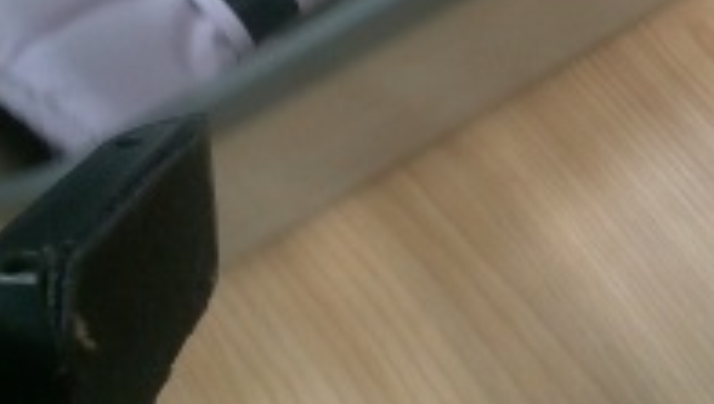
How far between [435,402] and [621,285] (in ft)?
0.198

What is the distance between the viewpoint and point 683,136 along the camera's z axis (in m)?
0.230

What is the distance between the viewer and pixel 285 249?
24.3cm

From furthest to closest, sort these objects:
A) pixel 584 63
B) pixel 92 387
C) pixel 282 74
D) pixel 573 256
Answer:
pixel 584 63
pixel 573 256
pixel 282 74
pixel 92 387

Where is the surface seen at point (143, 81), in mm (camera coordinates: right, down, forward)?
(-51, -29, 194)

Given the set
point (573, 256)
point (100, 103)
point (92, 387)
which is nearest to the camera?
point (92, 387)

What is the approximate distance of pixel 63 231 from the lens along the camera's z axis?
0.071 metres

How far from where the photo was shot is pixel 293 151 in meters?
0.203

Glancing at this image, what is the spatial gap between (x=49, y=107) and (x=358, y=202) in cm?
9.2

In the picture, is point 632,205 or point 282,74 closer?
point 282,74

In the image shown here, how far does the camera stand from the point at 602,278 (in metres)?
0.219

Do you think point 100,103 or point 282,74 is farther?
point 100,103

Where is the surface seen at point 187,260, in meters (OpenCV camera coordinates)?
(-0.018, 0.006, 0.090)

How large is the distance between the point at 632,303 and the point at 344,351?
0.081 m

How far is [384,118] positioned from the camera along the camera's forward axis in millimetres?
213

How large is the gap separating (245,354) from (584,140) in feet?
0.387

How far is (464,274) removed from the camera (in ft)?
0.748

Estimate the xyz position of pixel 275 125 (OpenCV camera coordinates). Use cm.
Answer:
(-1.9, -1.8, 18.9)

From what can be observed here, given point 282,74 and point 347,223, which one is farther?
point 347,223

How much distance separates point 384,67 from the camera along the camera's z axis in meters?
0.191

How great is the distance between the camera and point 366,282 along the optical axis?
0.767 feet

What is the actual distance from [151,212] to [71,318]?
16 millimetres

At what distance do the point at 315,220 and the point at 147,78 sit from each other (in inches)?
2.84
